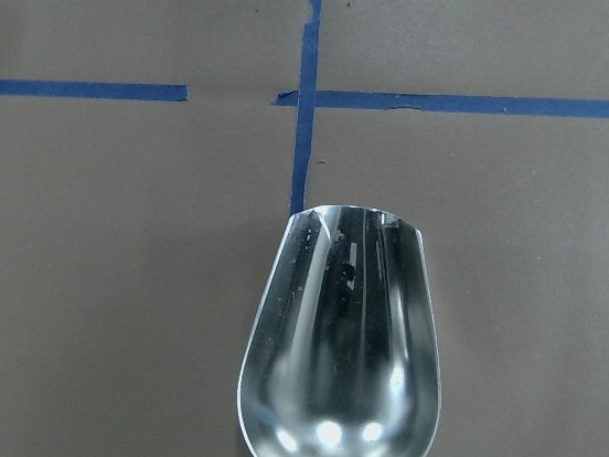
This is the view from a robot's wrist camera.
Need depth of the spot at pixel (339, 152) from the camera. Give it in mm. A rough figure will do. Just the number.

300

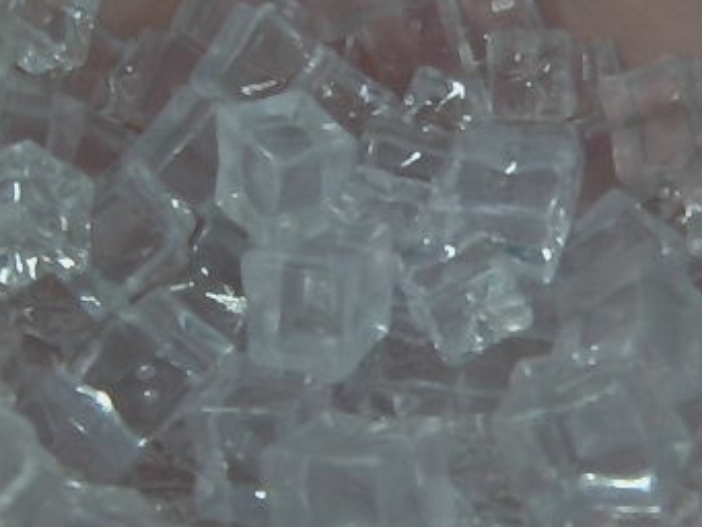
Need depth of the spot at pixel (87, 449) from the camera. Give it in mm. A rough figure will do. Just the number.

179

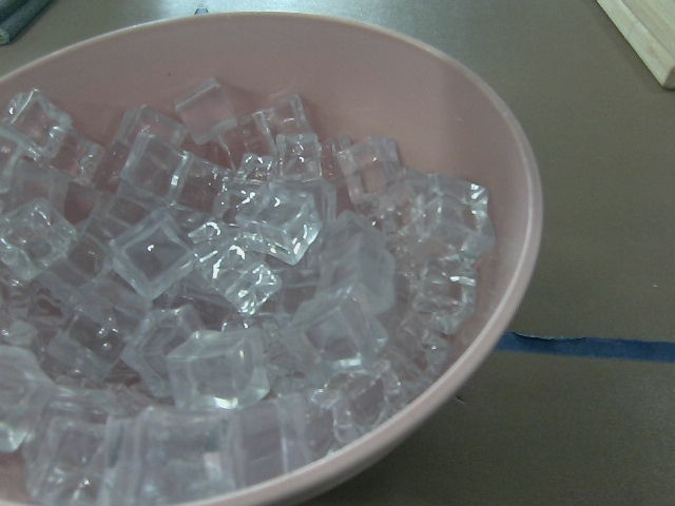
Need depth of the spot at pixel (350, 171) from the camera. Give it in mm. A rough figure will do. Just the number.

216

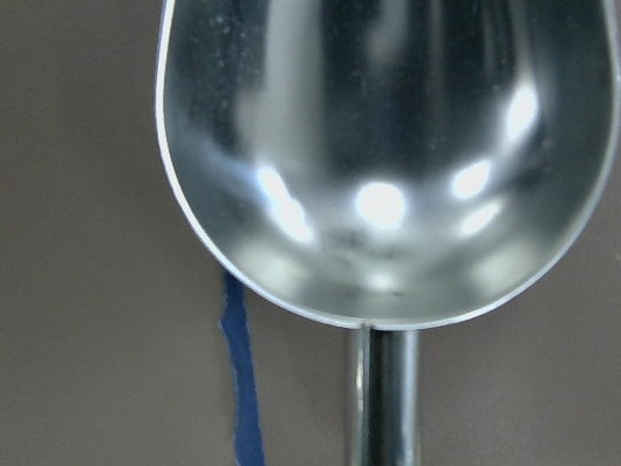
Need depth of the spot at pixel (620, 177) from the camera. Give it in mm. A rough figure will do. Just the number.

156

